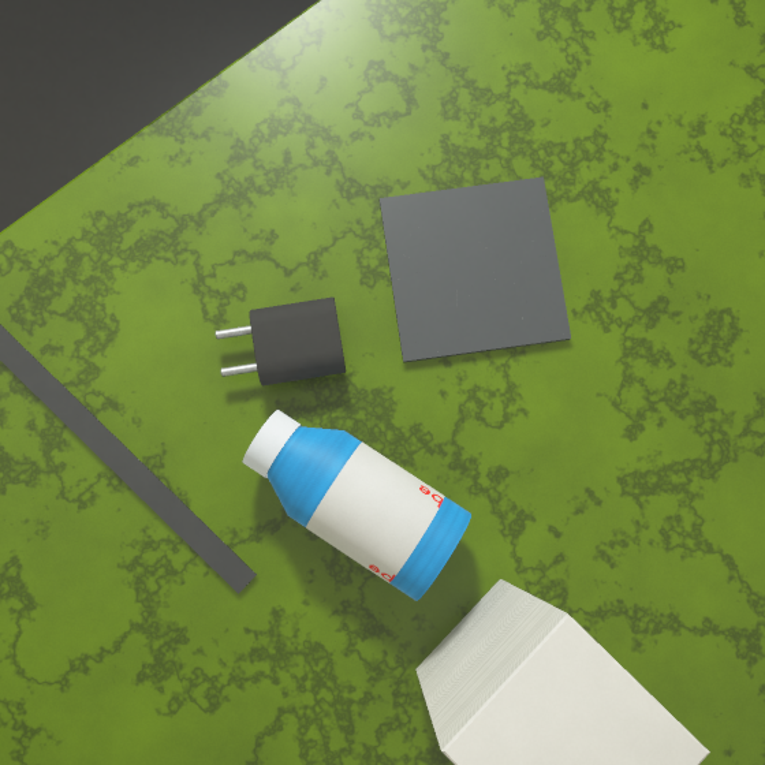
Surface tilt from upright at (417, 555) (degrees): 75
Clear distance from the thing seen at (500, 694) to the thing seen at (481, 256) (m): 0.11
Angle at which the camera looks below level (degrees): 82
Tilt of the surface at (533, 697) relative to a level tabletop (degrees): 0
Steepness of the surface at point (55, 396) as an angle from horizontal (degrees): 0
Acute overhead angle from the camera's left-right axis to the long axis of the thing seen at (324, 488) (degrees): 33
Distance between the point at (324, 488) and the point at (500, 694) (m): 0.14
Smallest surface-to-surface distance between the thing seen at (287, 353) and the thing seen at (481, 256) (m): 0.03
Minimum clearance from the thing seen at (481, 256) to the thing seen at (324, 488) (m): 0.05
